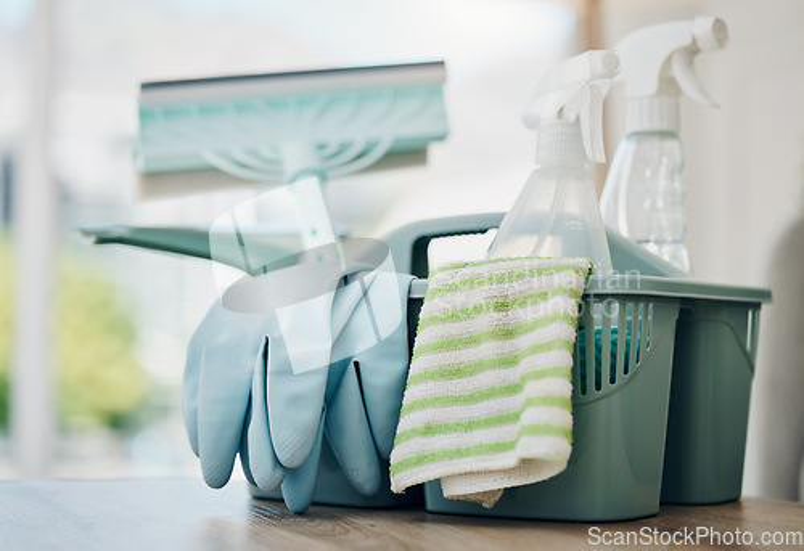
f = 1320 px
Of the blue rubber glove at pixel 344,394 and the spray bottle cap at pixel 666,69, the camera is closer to the blue rubber glove.
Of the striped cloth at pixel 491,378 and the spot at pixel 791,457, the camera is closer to the striped cloth at pixel 491,378.
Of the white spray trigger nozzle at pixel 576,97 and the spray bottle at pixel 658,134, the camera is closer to the white spray trigger nozzle.
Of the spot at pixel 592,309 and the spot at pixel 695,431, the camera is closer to the spot at pixel 592,309.
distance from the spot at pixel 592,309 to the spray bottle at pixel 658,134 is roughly 32 cm
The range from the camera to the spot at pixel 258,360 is 96 cm.
